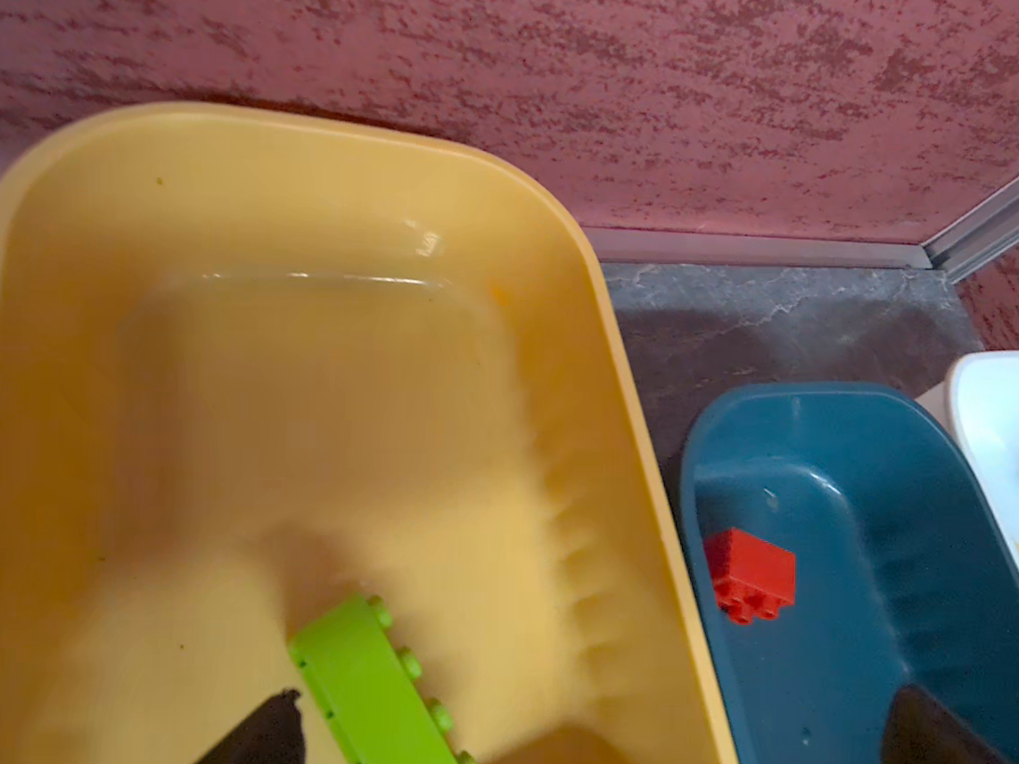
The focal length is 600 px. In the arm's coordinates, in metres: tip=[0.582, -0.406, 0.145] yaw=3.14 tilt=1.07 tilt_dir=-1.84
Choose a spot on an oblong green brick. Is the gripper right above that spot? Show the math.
Oblong green brick: at (384, 729)
Going straight down, the gripper lands at: (446, 746)
Gap right in the picture ≈ -0.016 m
Gap up in the picture ≈ 0.003 m
Picture right, in the arm's axes = (cos(yaw), sin(yaw)) = (cos(3.14), sin(3.14)) = (-1.000, 0.002)
Picture up, in the arm's axes = (-sin(yaw), cos(yaw)) = (-0.002, -1.000)
Move = gap right · picture right + gap up · picture up = -0.016 · (-1.000, 0.002) + 0.003 · (-0.002, -1.000) = (0.016, -0.003) m
New position = tip + move = (0.582, -0.406) + (0.016, -0.003) = (0.598, -0.409) m
Length of the move = √(0.016² + (-0.003)²) = 0.016 m
Lined up (within 0.02 m)? 0.016 < 0.02, so yes
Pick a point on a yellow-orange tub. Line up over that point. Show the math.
Yellow-orange tub: at (21, 451)
Going straight down, the gripper lands at: (446, 746)
Gap right in the picture ≈ -0.108 m
Gap up in the picture ≈ 0.055 m
Picture right, in the arm's axes = (cos(yaw), sin(yaw)) = (cos(3.14), sin(3.14)) = (-1.000, 0.002)
Picture up, in the arm's axes = (-sin(yaw), cos(yaw)) = (-0.002, -1.000)
Move = gap right · picture right + gap up · picture up = -0.108 · (-1.000, 0.002) + 0.055 · (-0.002, -1.000) = (0.108, -0.055) m
New position = tip + move = (0.582, -0.406) + (0.108, -0.055) = (0.690, -0.461) m
Length of the move = √(0.108² + (-0.055)²) = 0.121 m
Lined up already (within 0.02 m)? 0.121 ≥ 0.02, so no
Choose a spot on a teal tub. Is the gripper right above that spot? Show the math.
Teal tub: at (948, 592)
Going straight down, the gripper lands at: (446, 746)
Gap right in the picture ≈ 0.221 m
Gap up in the picture ≈ 0.056 m
Picture right, in the arm's axes = (cos(yaw), sin(yaw)) = (cos(3.14), sin(3.14)) = (-1.000, 0.002)
Picture up, in the arm's axes = (-sin(yaw), cos(yaw)) = (-0.002, -1.000)
Move = gap right · picture right + gap up · picture up = 0.221 · (-1.000, 0.002) + 0.056 · (-0.002, -1.000) = (-0.221, -0.056) m
New position = tip + move = (0.582, -0.406) + (-0.221, -0.056) = (0.361, -0.462) m
Length of the move = √((-0.221)² + (-0.056)²) = 0.228 m
Lined up (within 0.02 m)? 0.228 ≥ 0.02, so no
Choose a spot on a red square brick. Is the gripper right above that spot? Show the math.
Red square brick: at (750, 575)
Going straight down, the gripper lands at: (446, 746)
Gap right in the picture ≈ 0.112 m
Gap up in the picture ≈ 0.053 m
Picture right, in the arm's axes = (cos(yaw), sin(yaw)) = (cos(3.14), sin(3.14)) = (-1.000, 0.002)
Picture up, in the arm's axes = (-sin(yaw), cos(yaw)) = (-0.002, -1.000)
Move = gap right · picture right + gap up · picture up = 0.112 · (-1.000, 0.002) + 0.053 · (-0.002, -1.000) = (-0.112, -0.053) m
New position = tip + move = (0.582, -0.406) + (-0.112, -0.053) = (0.470, -0.459) m
Length of the move = √((-0.112)² + (-0.053)²) = 0.124 m
Lined up (within 0.02 m)? 0.124 ≥ 0.02, so no
